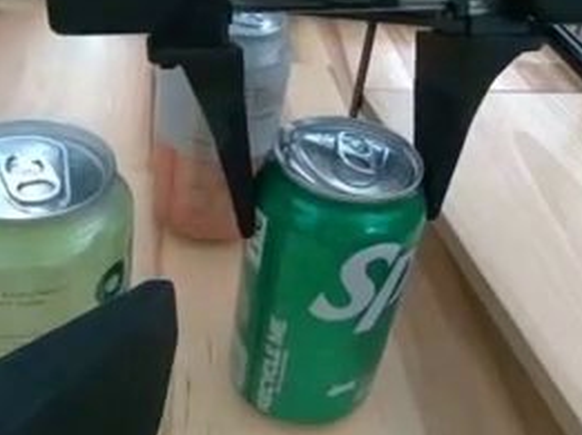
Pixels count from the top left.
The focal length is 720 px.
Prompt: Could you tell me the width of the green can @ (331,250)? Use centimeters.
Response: roughly 6.1 centimeters

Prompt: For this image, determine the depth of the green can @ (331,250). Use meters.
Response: roughly 0.257 meters

